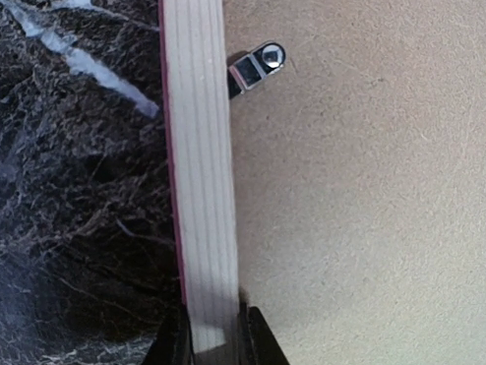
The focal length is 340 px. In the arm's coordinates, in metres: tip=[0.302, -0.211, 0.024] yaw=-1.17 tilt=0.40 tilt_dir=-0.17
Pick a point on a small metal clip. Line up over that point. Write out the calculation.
Small metal clip: at (267, 58)
Where the gripper would land: (208, 307)
Gap right in the image ≈ 0.018 m
Gap up in the image ≈ 0.077 m
Image right, in the arm's axes = (cos(yaw), sin(yaw)) = (cos(-1.17), sin(-1.17)) = (0.390, -0.921)
Image up, in the arm's axes = (-sin(yaw), cos(yaw)) = (0.921, 0.390)
Move = gap right * image right + gap up * image up = 0.018 * (0.390, -0.921) + 0.077 * (0.921, 0.390) = (0.078, 0.013) m
Goal = tip + move = (0.302, -0.211) + (0.078, 0.013) = (0.380, -0.198) m
Length of the move = sqrt(0.078^2 + 0.013^2) = 0.079 m
Lined up already (within 0.02 m)? 0.079 >= 0.02, so no
